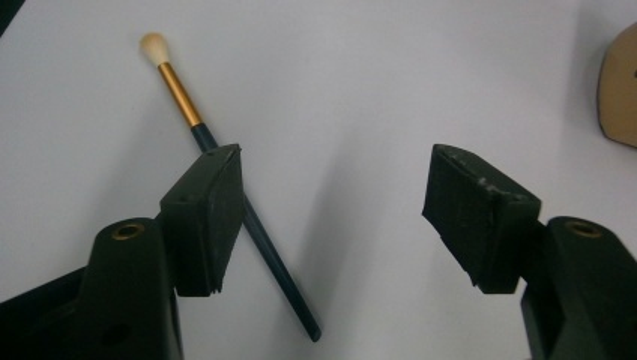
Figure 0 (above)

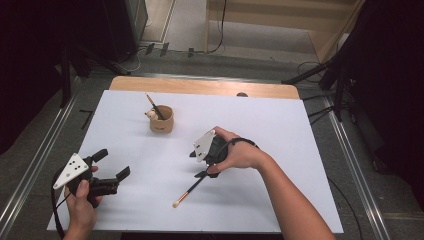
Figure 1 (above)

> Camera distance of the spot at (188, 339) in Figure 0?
13.4 cm.
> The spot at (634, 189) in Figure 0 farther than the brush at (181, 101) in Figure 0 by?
2.9 cm.
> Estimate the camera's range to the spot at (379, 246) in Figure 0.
15.3 cm.
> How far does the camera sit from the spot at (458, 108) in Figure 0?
17.7 cm.
